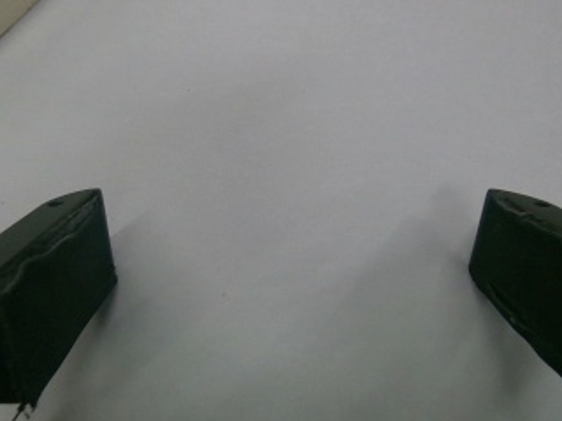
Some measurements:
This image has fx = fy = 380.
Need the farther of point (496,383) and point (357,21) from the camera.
point (357,21)

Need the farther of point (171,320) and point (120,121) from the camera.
point (120,121)

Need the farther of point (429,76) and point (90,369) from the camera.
point (429,76)

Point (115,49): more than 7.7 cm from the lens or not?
yes

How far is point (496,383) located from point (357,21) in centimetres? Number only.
11.7

